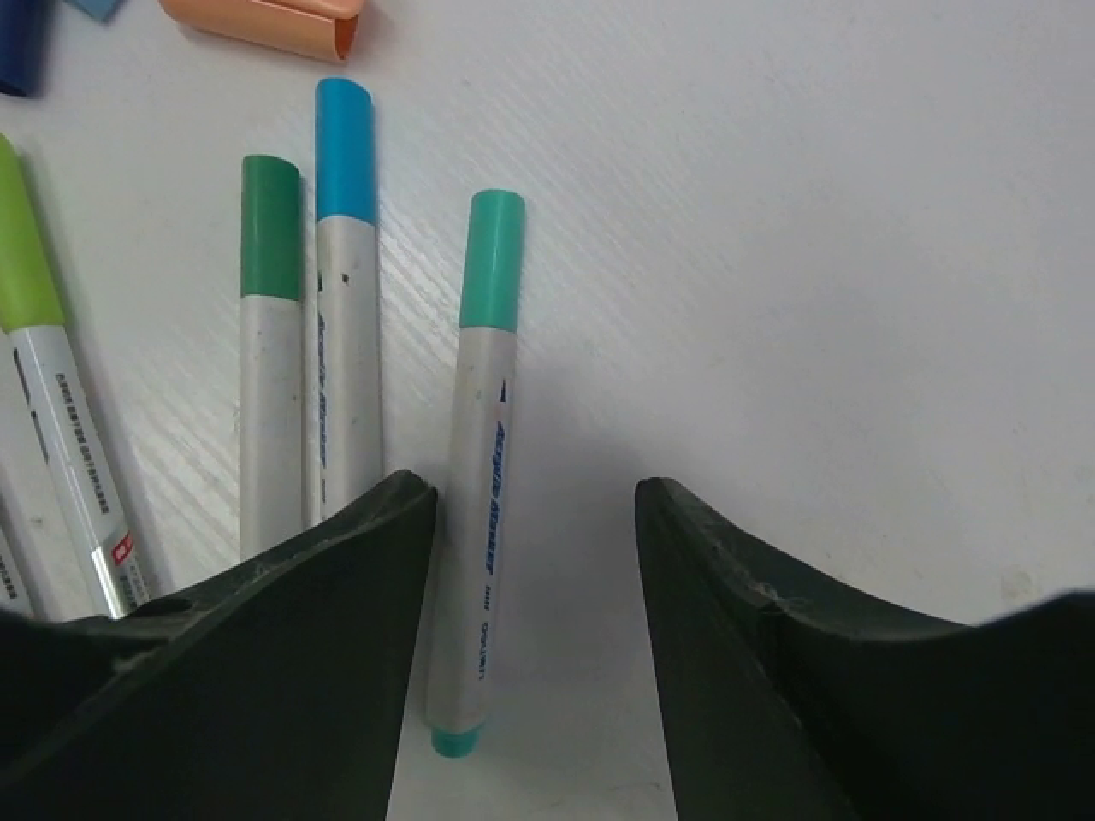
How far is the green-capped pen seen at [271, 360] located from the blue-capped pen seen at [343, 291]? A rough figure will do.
about 21mm
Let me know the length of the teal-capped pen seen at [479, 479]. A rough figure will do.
about 124mm
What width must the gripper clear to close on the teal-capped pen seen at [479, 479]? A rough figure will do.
about 13mm
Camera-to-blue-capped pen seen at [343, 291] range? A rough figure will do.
about 144mm
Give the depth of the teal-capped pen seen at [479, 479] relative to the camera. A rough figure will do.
about 150mm
